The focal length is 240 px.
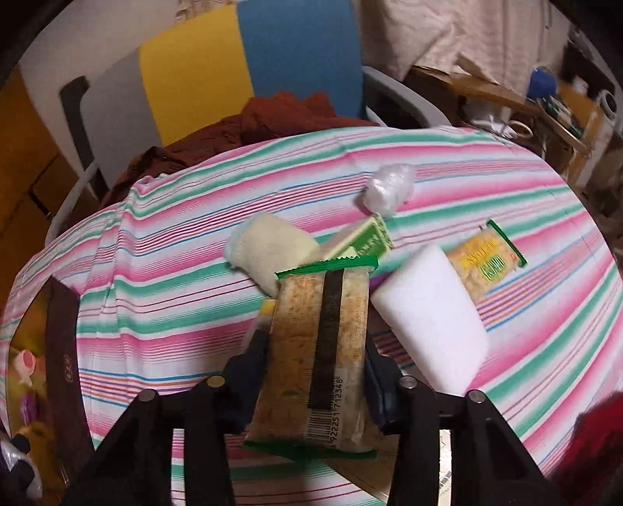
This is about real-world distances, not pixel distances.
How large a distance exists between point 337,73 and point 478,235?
0.738 meters

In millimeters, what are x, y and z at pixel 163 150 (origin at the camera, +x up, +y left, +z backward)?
(314, 378, -473)

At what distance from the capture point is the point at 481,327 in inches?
5.53

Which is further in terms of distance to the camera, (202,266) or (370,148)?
(370,148)

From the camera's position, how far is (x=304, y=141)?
1.000ft

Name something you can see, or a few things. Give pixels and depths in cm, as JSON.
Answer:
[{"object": "small green box", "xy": [370, 238], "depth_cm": 17.6}, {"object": "green-edged packet", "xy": [487, 261], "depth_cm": 17.1}, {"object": "white foam block", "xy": [428, 323], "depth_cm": 12.7}, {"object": "cracker packet", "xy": [323, 350], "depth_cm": 10.1}, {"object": "cream roll", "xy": [273, 249], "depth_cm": 17.9}, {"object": "brown garment", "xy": [265, 125], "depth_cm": 32.4}]

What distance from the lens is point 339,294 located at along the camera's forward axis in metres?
0.119

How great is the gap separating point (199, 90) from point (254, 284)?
77.8cm

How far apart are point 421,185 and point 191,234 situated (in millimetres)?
274

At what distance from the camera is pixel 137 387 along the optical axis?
15.3cm

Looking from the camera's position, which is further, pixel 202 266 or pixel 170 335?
pixel 202 266

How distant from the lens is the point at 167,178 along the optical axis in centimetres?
32.9

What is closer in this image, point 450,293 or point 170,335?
point 450,293

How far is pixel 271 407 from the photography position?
0.296 ft

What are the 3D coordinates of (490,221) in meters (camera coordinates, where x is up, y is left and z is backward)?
(0.055, -0.190, -0.198)

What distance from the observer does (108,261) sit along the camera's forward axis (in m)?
0.246

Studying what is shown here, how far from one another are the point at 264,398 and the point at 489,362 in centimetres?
17.4

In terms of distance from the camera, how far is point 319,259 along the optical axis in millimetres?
155
